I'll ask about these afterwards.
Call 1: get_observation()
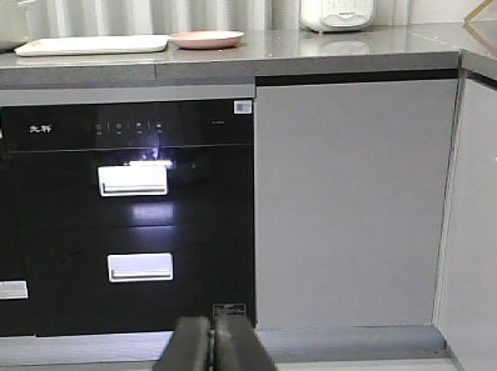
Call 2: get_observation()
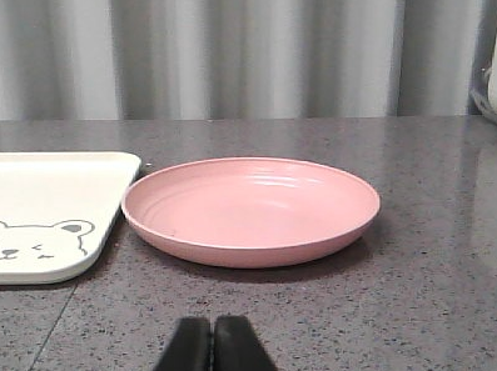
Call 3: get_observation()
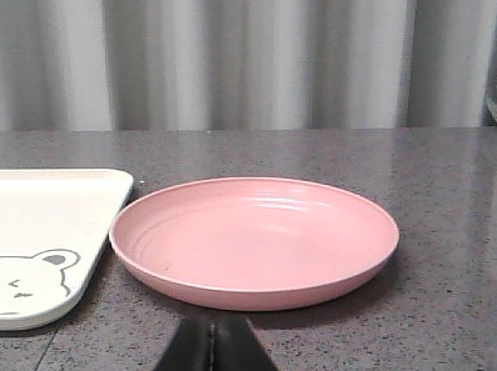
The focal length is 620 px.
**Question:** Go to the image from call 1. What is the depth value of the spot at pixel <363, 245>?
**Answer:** 1.58 metres

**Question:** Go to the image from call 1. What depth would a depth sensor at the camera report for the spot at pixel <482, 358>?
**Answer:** 1.37 metres

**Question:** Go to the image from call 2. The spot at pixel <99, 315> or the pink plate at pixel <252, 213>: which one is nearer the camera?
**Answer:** The spot at pixel <99, 315>

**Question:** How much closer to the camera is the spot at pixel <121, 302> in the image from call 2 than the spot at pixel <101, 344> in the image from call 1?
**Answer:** 1.27 metres

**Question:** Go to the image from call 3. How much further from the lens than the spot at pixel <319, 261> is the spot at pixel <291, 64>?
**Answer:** 0.35 metres

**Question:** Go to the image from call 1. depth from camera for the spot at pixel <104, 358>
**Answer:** 1.66 metres

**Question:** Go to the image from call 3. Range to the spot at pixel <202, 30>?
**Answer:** 0.76 metres

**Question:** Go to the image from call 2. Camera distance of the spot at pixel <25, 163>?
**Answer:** 0.63 metres

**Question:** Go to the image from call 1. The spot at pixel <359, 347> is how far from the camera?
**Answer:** 1.70 metres

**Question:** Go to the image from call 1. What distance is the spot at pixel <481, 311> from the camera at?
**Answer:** 1.37 metres

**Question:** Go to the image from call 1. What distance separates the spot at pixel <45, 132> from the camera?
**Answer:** 1.43 metres

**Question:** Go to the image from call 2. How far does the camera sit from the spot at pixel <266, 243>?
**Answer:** 0.45 metres

